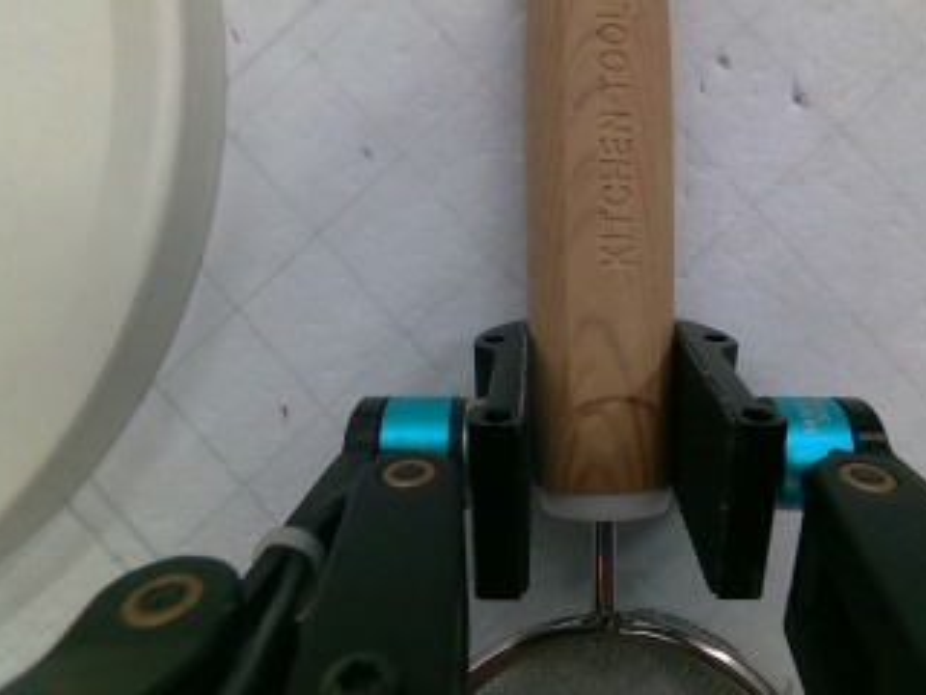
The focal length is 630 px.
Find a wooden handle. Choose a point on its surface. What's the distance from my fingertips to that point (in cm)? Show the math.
Where the fingertips would meet: at (592, 389), depth ≈ 11.4 cm
Wooden handle: at (600, 186), depth ≈ 8.1 cm
Ahead = object depth − fingertip depth = 8.1 − 11.4 = -3.3 cm
Right of the fingertips ≈ -0.2 cm
Down from the fingertips ≈ -2.8 cm
Distance = √(ahead² + right² + down²) = √((-3.3)² + (-0.2)² + (-2.8)²) = 4.3 cm
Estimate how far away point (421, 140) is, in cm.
11.0
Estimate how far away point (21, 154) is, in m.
0.102
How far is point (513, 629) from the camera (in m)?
0.101
